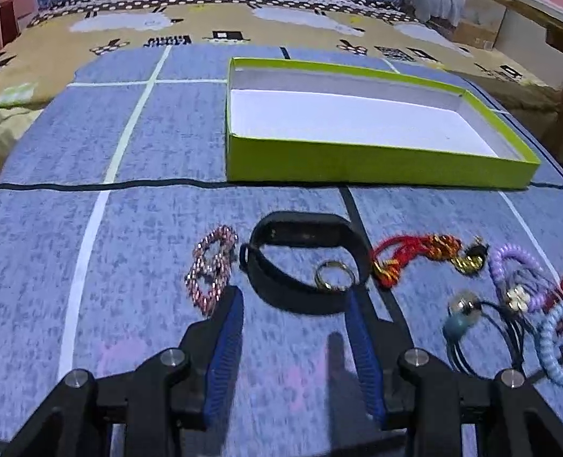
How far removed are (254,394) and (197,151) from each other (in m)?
0.168

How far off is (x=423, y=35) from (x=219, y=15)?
2.464ft

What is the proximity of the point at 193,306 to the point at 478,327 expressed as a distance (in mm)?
152

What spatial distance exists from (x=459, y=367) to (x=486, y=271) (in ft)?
0.253

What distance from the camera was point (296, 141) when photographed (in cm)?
19.0

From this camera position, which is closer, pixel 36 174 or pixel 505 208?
pixel 36 174

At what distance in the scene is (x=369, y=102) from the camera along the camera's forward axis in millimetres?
320

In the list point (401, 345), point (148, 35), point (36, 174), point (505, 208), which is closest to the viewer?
point (401, 345)

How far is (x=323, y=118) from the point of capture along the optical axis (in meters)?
0.281

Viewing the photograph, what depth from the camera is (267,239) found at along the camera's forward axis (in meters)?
0.175

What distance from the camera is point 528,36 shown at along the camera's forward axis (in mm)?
937

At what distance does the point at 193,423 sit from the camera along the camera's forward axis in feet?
0.218

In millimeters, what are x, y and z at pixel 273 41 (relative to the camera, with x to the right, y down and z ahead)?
(-20, -415, 651)

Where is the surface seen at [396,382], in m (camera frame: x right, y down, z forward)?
(0.028, 0.039, 0.072)

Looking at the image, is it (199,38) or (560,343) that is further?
(199,38)

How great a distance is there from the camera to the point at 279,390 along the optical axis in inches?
4.95

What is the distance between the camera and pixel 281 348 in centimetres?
14.0

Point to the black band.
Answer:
(305,259)
